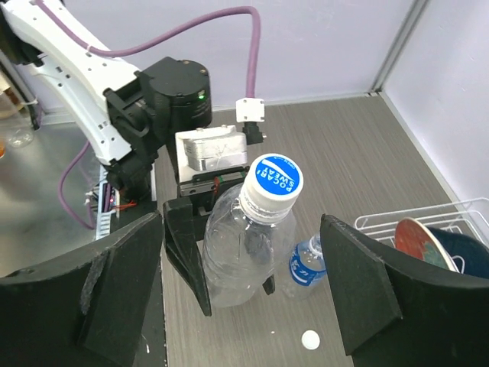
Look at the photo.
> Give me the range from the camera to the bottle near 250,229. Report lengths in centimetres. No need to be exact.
18 centimetres
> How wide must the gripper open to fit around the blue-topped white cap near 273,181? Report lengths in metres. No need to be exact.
0.03 metres
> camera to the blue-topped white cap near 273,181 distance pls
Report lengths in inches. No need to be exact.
6 inches
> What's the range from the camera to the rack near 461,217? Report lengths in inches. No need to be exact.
27 inches
